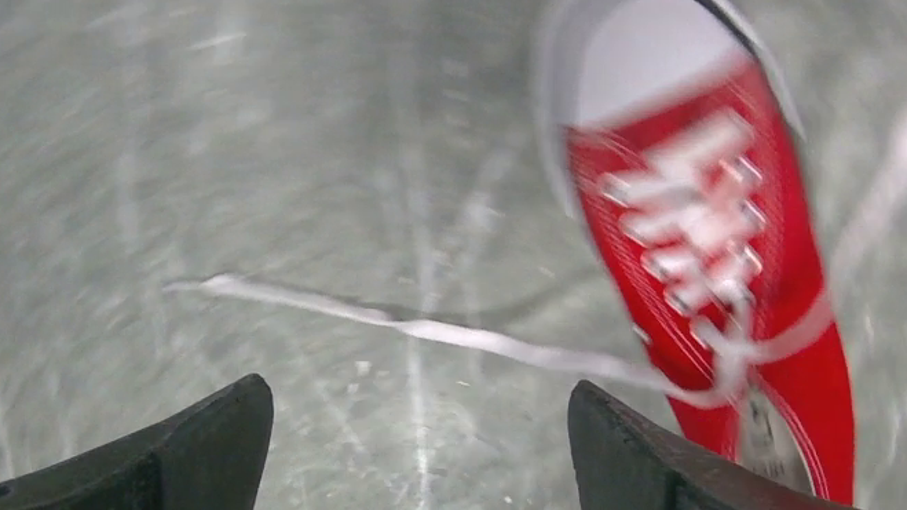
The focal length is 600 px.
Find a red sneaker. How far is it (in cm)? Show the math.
Location: (665, 112)
Edges: (606, 265), (810, 224)
Apparent span = sqrt((810 - 606)**2 + (265 - 224)**2) = 208 px
Real span ~ 7.6 cm
Distance = focal length * real span / apparent span = 600 * 7.6 / 208 = 21.9 cm
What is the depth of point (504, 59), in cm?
25.1
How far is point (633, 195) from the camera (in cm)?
21.5
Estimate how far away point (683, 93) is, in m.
0.21
